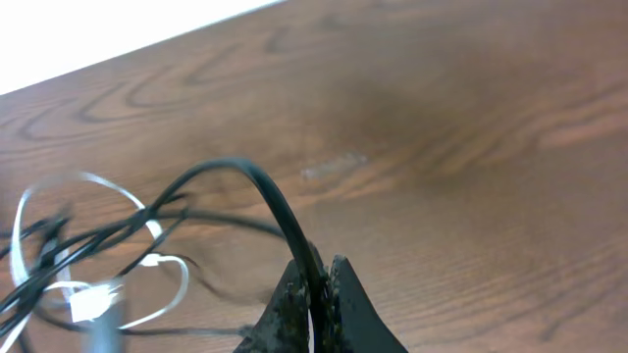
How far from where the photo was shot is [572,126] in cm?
35.0

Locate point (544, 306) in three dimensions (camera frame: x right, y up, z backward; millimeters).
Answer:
(222, -125, -300)

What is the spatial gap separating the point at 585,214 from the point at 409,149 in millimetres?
185

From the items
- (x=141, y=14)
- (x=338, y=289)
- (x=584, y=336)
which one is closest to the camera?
(x=338, y=289)

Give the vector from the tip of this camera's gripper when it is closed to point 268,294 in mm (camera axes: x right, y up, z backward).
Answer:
(-48, -100, -262)

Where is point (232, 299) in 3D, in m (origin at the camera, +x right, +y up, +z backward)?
(-0.090, -0.143, -0.364)

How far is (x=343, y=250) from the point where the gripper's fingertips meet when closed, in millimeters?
269

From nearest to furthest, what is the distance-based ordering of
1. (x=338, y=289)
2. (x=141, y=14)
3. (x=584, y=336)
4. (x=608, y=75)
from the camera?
(x=338, y=289) < (x=584, y=336) < (x=608, y=75) < (x=141, y=14)

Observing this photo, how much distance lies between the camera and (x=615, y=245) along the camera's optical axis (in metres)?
0.305

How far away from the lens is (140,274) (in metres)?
0.398

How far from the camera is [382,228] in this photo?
14.01 inches

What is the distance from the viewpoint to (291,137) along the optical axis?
0.419 metres

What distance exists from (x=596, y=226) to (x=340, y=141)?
27.7 centimetres

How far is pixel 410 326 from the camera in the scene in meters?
0.318

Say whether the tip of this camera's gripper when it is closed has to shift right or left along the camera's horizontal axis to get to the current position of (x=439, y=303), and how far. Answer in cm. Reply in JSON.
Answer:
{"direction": "right", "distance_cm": 12.9}

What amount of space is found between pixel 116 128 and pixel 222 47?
0.679 feet

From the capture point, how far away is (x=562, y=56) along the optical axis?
38.1 centimetres

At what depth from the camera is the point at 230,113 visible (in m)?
0.453

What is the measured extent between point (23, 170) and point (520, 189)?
0.700 metres

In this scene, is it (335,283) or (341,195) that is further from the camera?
(341,195)

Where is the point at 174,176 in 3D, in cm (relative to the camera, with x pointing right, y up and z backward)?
(-18.8, -0.1, -43.7)

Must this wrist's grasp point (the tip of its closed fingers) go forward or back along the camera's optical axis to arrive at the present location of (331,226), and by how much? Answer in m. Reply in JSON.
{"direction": "forward", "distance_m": 0.274}

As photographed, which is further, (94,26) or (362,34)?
(94,26)

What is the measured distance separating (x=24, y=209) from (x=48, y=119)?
15.5cm

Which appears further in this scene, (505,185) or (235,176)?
(235,176)

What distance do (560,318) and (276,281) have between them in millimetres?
281

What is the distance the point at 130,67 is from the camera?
52.8 cm
